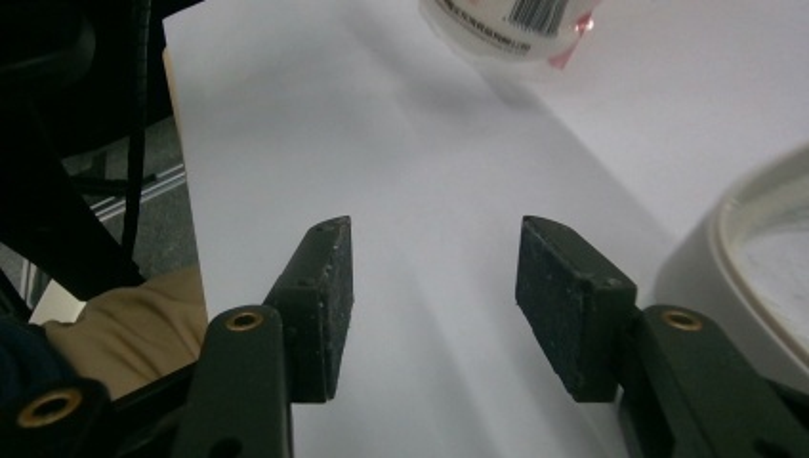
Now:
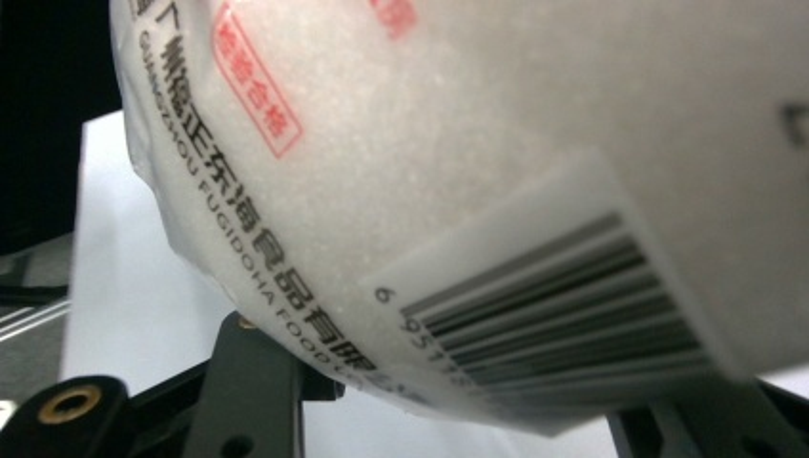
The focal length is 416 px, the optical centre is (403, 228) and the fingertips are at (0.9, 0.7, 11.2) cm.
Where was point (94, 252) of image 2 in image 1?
[195, 127]
